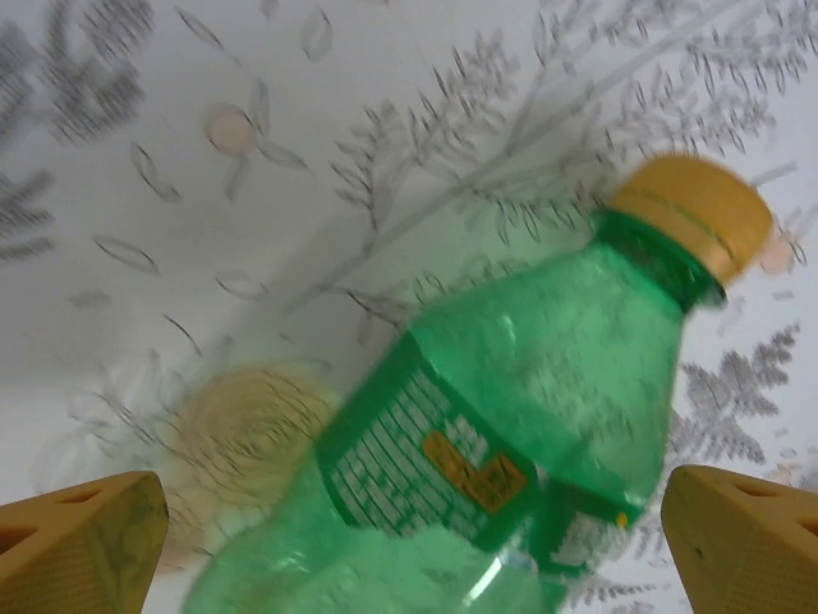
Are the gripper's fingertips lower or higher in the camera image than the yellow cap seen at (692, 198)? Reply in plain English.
The gripper's fingertips are lower in the camera image.
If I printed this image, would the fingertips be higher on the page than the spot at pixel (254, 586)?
Yes.
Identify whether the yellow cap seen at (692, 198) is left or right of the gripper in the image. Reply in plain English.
To center on the yellow cap seen at (692, 198), the arm must translate right.
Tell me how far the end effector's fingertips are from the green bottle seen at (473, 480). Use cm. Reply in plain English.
The separation between the fingertips and the green bottle seen at (473, 480) measures 1.3 cm.
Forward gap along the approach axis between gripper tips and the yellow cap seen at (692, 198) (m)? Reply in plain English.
Counting only the direction the gripper points, the yellow cap seen at (692, 198) is ahead of the jaw tips by 0.024 m.
